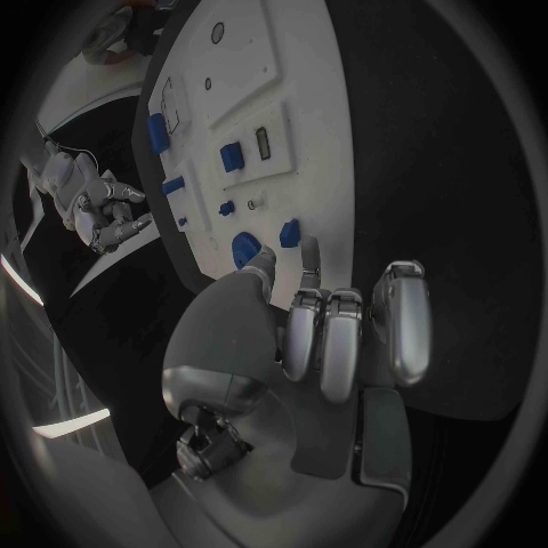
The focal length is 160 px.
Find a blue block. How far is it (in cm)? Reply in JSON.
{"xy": [231, 154], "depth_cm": 12.7}
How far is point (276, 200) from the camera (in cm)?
15.1
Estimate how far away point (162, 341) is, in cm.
112.8
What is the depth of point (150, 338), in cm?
106.4
